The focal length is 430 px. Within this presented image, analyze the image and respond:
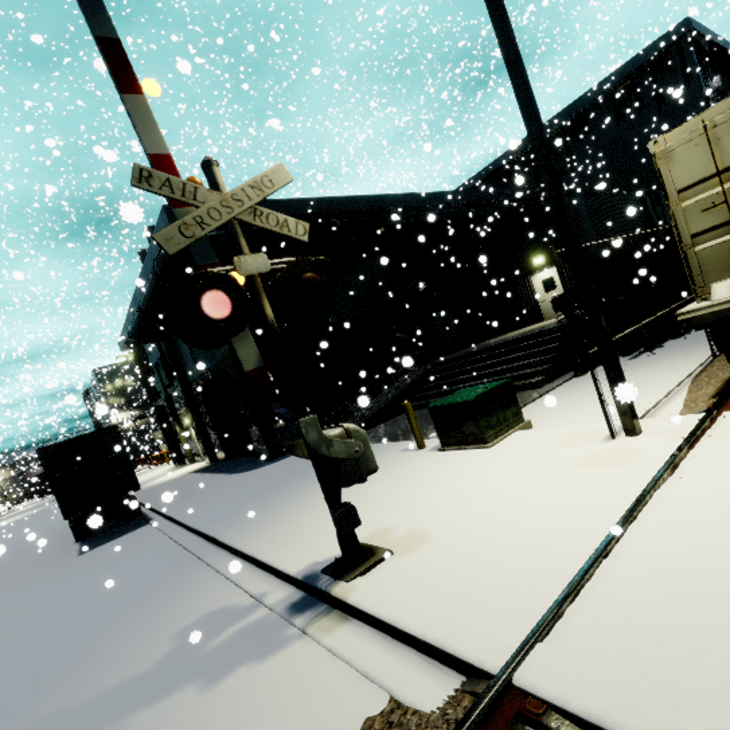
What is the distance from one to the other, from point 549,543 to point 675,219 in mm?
5716

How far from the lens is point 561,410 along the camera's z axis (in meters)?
9.64

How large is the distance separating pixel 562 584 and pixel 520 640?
2.44ft

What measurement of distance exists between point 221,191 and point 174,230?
2.72ft

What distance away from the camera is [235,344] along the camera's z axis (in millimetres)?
4961

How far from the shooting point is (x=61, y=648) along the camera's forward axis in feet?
22.2

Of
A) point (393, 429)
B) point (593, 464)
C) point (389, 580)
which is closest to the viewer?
point (389, 580)

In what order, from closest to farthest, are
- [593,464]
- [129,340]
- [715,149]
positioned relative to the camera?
[593,464]
[715,149]
[129,340]

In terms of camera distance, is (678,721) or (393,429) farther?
(393,429)

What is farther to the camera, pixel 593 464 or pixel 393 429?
pixel 393 429

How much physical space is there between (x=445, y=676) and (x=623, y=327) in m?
15.8

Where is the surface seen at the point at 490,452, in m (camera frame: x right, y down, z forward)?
(2.36, 1.66, 7.90)

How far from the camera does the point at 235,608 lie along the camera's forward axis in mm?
5885

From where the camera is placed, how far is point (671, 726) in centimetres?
199

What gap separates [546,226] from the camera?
2057cm

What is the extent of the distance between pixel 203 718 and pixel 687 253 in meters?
8.76

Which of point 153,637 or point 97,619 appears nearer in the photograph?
point 153,637

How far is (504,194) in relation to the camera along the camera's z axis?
96.7 feet

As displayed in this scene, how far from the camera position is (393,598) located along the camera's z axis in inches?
161

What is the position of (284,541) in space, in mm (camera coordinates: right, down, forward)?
(-1340, 2972, 7131)

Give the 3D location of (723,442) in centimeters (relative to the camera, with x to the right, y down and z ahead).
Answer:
(428, 94, 488)

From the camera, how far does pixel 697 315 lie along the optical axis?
21.0ft

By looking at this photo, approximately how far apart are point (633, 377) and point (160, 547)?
12.6 m
